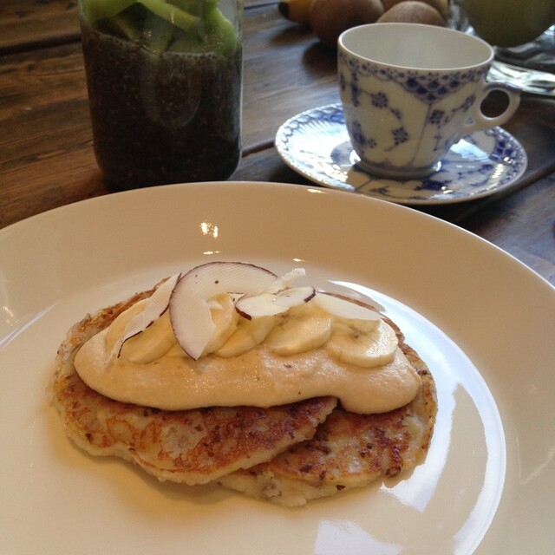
Q1. Need depth of the cream topping from the camera. Reply in plain English.
A1. About 0.341 m from the camera.

Q2. How far does the camera sit from the coconut flake at (x=205, y=290)? Reply in plain English.
A2. Estimated at 0.351 m.

Q3. Does the camera see the white teacup at a greater distance than the banana slice at (x=362, y=344)? Yes or no?
A3. yes

Q4. Which is the closer of the two, the spot at (x=94, y=48) or the blue and white saucer at (x=444, y=186)? Reply in plain English.
A4. The spot at (x=94, y=48) is closer to the camera.

Q5. Which is closer to the camera if you compare the spot at (x=414, y=398) and the spot at (x=472, y=141)? Reply in plain English.
A5. Pretty sure it's the spot at (x=414, y=398).

Q6. Give me the range from the camera to the spot at (x=205, y=148). Reply in plain English.
A6. It's roughly 0.451 m from the lens.

Q7. Find the distance between the cream topping at (x=251, y=351) and the blue and white saucer at (x=444, y=186). Reply in plain English.
A7. Close to 0.192 m.

